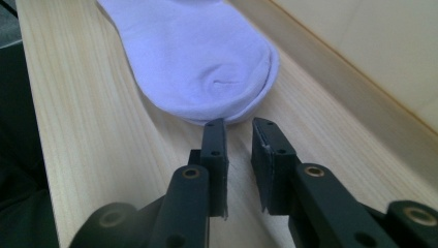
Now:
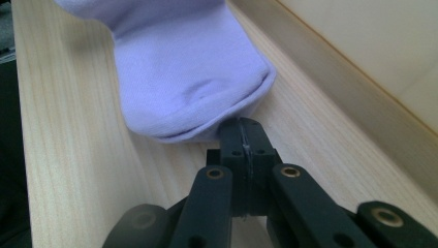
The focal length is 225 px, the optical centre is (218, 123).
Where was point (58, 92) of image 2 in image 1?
[60, 54]
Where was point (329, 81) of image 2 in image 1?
[286, 41]
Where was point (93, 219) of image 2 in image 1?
[94, 144]
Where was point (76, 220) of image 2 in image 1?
[80, 145]
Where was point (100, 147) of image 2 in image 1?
[98, 93]
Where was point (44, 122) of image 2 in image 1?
[49, 77]
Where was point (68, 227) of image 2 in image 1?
[73, 150]
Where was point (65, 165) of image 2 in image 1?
[69, 108]
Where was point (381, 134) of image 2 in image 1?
[324, 78]
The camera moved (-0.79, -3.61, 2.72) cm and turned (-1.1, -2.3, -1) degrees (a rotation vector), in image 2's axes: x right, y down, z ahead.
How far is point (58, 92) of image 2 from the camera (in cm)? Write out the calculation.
Match in image 1: (60, 54)
Lens distortion: small
Corrected for the turn = (60, 54) rotated by (1.1, 2.3, 1) degrees = (73, 49)
Shift in y = 49 - 92 = -43 px
Pixels from centre = 49 - 123 = -74 px
Depth = (focal length · move down - pixels from centre · move ahead) / shift = (225 · (-3.61) - (-74) · 2.72) / (-43) = (-812.25 - (-201.28)) / (-43) = -610.97 / (-43) = 14.2 cm
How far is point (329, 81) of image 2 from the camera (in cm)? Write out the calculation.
Match in image 1: (286, 41)
Lens distortion: small
Corrected for the turn = (286, 41) rotated by (1.1, 2.3, 1) degrees = (298, 36)
Shift in y = 36 - 81 = -45 px
Pixels from centre = 36 - 123 = -87 px
Depth = (focal length · move down - pixels from centre · move ahead) / shift = (225 · (-3.61) - (-87) · 2.72) / (-45) = (-812.25 - (-236.64)) / (-45) = -575.61 / (-45) = 12.8 cm
